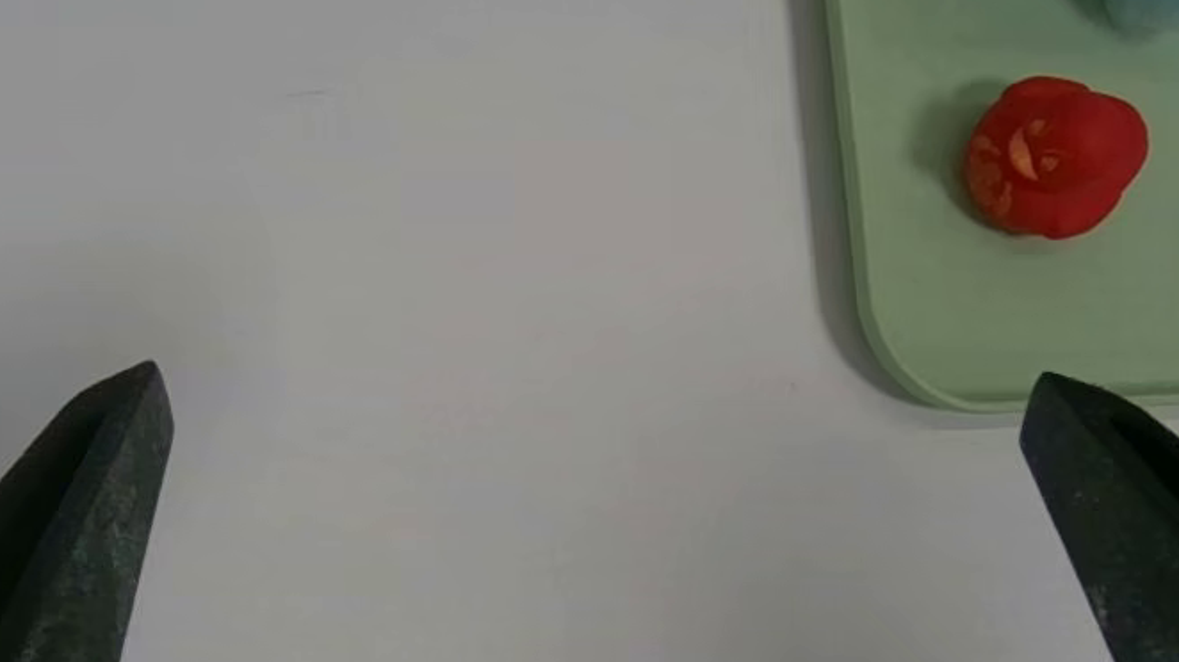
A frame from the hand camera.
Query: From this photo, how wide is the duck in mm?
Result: about 45mm
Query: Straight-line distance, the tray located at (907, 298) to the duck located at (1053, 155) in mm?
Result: about 54mm
